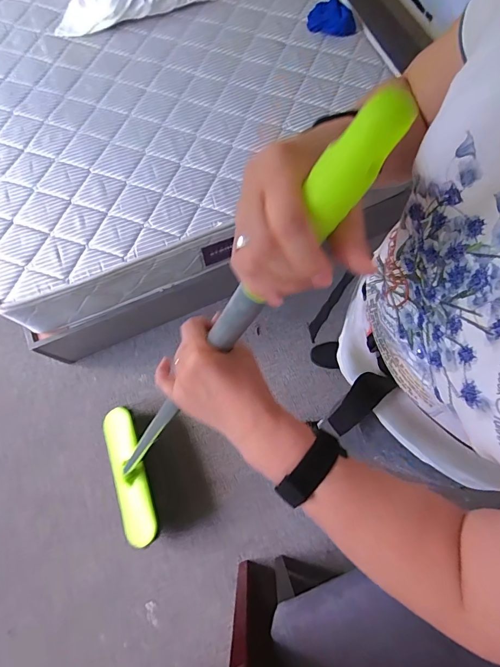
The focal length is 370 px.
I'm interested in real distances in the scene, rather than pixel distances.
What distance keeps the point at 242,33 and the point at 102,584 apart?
173.9 cm

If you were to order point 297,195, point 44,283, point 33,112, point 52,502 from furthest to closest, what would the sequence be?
point 52,502, point 33,112, point 44,283, point 297,195

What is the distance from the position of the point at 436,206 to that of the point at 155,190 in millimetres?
887

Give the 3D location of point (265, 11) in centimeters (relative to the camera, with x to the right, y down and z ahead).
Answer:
(4.9, -103.5, 113.8)

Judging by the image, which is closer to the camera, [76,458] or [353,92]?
[353,92]

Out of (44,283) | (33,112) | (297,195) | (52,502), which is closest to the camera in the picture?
(297,195)

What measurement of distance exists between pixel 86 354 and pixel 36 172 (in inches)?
23.22

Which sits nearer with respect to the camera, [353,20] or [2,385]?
[353,20]

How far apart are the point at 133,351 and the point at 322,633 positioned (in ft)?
3.021

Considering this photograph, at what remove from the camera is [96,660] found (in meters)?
1.108

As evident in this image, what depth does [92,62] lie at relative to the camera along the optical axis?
1074 mm

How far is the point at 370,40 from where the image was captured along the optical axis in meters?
1.122

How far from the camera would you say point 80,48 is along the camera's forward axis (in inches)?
43.08

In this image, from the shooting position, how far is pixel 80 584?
1159 millimetres

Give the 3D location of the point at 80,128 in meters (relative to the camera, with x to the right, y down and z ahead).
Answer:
(-0.485, -0.587, 1.032)

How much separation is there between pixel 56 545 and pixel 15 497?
0.671ft

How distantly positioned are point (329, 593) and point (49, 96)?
145.3cm

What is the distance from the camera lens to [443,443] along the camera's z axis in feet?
1.285

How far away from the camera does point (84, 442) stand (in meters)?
1.265

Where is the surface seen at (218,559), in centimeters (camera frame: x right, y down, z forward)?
(-9.4, 66.4, 114.0)

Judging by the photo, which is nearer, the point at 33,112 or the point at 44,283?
the point at 44,283

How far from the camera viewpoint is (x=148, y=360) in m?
1.278

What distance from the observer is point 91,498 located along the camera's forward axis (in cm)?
120.3
